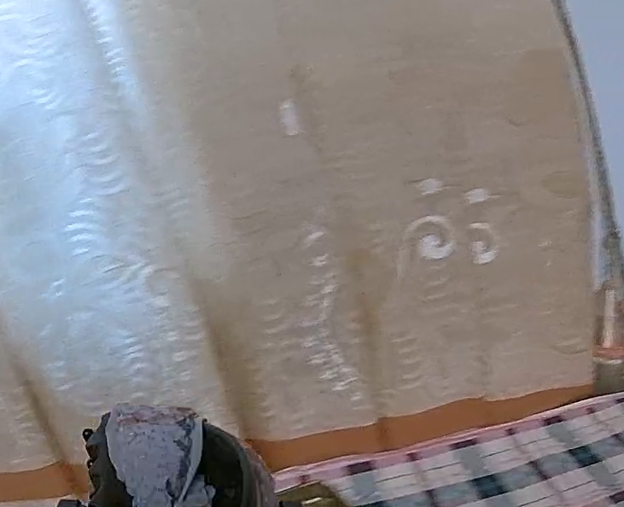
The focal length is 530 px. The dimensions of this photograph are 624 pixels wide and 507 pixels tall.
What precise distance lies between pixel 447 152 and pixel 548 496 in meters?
0.23

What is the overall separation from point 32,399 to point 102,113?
0.22 metres

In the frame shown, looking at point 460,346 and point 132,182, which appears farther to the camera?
point 460,346

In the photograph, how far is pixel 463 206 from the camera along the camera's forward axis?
35.6 cm

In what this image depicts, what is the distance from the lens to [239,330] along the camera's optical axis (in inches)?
14.23

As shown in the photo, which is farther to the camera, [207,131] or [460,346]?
[460,346]

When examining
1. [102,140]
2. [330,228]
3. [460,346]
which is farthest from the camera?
[460,346]

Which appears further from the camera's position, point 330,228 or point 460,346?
point 460,346

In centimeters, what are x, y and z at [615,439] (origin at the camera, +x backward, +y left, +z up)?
(-34.3, -24.6, -12.1)

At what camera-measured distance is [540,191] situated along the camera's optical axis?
0.37 metres

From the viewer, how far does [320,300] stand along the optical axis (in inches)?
14.15

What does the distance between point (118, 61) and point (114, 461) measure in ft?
0.96

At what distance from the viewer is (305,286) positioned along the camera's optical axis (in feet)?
1.17

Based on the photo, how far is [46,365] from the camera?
341 mm

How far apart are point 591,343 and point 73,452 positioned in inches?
17.37

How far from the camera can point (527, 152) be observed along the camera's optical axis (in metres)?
0.36

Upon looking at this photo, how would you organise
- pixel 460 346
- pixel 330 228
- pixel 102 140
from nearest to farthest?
pixel 102 140, pixel 330 228, pixel 460 346

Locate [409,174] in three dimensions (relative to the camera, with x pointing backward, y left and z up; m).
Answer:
(-0.345, -0.066, 0.054)

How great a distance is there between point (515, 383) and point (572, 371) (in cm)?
6.1

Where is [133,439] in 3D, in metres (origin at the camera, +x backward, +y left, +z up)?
(-0.101, 0.037, -0.039)

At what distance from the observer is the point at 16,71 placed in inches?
11.52

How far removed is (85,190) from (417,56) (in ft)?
0.77

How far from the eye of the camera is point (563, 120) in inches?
14.20
